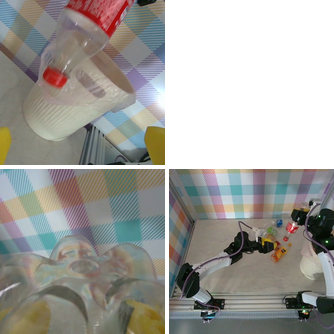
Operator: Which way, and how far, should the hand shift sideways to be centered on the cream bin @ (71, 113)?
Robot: 1.3 cm left
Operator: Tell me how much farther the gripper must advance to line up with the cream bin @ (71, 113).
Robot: around 22.4 cm
